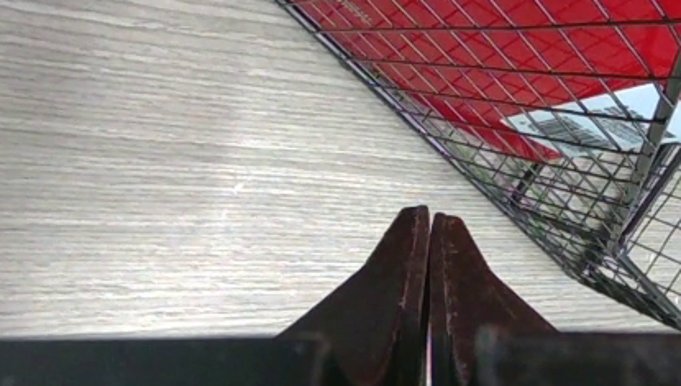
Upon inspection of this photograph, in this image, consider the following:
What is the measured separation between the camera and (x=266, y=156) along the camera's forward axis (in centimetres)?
26.3

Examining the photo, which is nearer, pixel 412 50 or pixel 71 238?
pixel 412 50

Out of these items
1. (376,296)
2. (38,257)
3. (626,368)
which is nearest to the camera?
(626,368)

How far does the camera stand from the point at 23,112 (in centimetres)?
23.2

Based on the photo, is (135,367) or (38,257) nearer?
(135,367)

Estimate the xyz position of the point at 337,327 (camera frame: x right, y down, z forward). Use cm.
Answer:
(0.0, 1.5, 8.4)

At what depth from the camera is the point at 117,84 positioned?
24.0 cm

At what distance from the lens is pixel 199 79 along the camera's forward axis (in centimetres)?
24.9

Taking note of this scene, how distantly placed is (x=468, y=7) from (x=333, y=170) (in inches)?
4.51

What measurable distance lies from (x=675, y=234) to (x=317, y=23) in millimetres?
220

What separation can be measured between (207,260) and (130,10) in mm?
89

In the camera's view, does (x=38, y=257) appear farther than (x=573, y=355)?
Yes

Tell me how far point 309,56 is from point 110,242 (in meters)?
0.09

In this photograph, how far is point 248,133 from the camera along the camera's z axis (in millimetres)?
259

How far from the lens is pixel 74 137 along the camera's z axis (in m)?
0.24

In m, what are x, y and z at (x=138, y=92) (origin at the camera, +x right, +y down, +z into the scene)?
(-0.066, -0.034, 0.243)

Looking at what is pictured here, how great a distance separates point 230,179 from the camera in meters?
0.26

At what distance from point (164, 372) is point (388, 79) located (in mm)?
230

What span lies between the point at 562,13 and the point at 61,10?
160 millimetres

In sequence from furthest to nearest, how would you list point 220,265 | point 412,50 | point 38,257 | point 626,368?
point 220,265, point 38,257, point 412,50, point 626,368

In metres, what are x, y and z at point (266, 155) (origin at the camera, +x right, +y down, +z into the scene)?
(-0.026, -0.014, 0.262)

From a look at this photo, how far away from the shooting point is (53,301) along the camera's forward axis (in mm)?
245

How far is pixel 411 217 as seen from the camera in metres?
0.14
